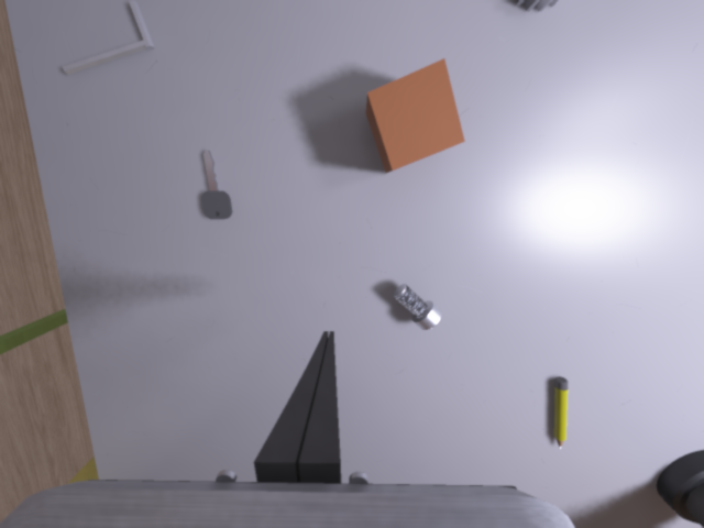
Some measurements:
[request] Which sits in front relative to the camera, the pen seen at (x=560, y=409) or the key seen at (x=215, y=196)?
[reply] the key
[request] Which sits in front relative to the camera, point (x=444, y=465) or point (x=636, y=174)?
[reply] point (x=636, y=174)
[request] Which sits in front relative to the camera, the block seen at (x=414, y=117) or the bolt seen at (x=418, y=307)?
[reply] the block
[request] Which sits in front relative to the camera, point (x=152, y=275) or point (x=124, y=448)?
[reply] point (x=152, y=275)
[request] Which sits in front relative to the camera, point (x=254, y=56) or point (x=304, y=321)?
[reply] point (x=254, y=56)
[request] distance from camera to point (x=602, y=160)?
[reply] 20.7cm
